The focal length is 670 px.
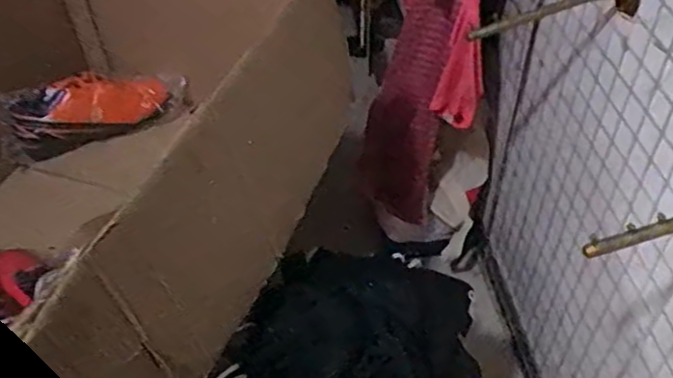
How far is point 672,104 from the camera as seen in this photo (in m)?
0.932

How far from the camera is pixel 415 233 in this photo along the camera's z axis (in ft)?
5.759

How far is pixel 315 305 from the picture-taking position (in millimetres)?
844

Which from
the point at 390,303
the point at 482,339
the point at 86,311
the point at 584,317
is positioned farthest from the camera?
the point at 482,339

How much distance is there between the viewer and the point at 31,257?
89.3 cm

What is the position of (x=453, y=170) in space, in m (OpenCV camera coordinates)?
(0.301, -0.048, 1.724)

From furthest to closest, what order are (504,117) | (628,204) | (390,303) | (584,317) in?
(504,117)
(584,317)
(628,204)
(390,303)

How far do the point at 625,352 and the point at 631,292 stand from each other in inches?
4.59

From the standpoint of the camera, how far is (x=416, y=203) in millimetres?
1689

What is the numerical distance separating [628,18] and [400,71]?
718 millimetres

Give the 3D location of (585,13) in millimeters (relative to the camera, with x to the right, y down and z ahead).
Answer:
(430, -303, 1156)

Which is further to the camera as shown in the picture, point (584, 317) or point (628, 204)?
point (584, 317)

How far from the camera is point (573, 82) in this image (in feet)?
4.047

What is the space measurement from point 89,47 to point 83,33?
5.0cm

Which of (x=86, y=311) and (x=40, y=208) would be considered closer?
(x=86, y=311)

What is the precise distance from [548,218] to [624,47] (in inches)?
18.60

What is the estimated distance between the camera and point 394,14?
243.4 centimetres

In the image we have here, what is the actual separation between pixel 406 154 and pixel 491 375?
657mm

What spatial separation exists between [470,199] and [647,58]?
79.6 centimetres

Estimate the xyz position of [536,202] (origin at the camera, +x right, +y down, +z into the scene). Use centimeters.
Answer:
(43.5, 2.8, 146.1)

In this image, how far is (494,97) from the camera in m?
1.564

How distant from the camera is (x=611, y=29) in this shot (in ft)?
3.531

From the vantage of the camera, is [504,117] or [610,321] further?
[504,117]
